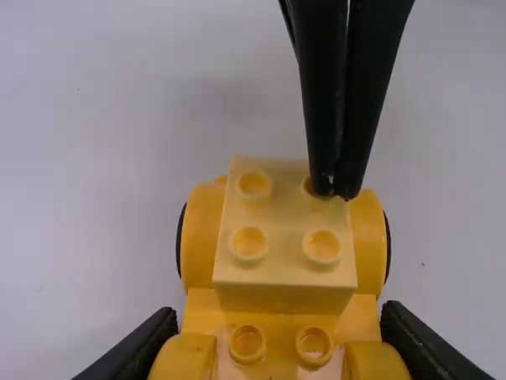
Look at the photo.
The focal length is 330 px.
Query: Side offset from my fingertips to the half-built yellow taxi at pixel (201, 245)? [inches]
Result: left: 0.8
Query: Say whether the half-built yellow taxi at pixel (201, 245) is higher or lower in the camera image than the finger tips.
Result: higher
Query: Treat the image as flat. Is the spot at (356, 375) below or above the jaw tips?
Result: below
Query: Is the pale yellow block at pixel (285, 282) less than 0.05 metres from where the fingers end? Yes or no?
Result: yes
